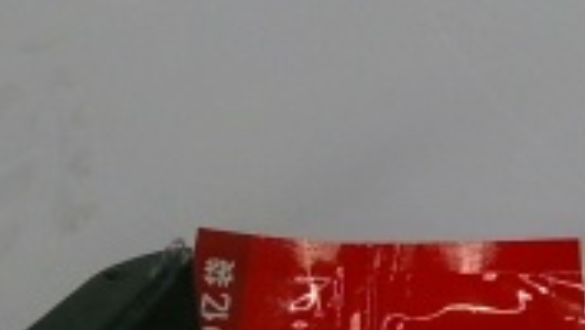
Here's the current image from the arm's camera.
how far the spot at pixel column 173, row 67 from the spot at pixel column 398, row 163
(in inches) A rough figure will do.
4 inches.
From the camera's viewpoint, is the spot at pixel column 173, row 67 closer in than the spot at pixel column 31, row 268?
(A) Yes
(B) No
B
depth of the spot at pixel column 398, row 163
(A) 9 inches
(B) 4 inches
A
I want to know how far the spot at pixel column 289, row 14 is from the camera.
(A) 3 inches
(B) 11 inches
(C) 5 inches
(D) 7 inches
B
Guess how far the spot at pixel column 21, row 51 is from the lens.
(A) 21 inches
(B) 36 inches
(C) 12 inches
C
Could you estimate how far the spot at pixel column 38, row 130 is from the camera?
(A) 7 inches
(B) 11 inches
B
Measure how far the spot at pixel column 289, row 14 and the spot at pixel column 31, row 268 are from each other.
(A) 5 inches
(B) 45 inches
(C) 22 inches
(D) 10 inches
A
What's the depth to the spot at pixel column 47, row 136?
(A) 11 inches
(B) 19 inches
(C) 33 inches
A
